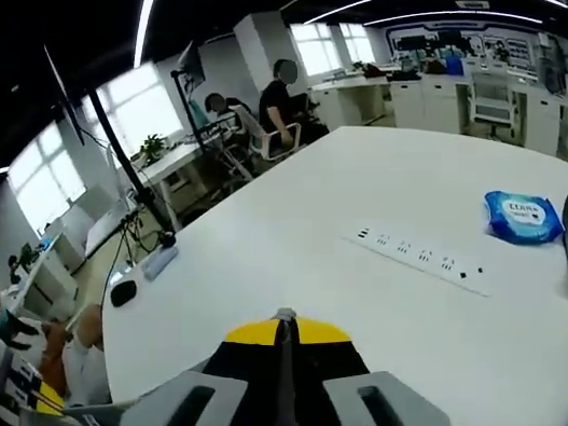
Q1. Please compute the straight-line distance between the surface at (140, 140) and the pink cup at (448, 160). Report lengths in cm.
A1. pink cup not visible

